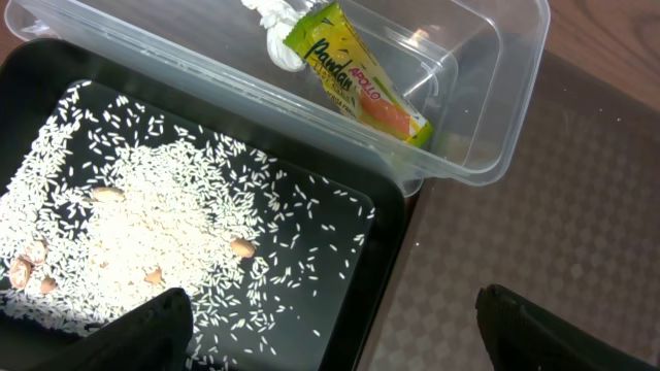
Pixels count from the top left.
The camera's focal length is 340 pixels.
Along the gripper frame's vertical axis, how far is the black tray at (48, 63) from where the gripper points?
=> up: 49 millimeters
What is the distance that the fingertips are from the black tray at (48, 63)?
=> 249 millimeters
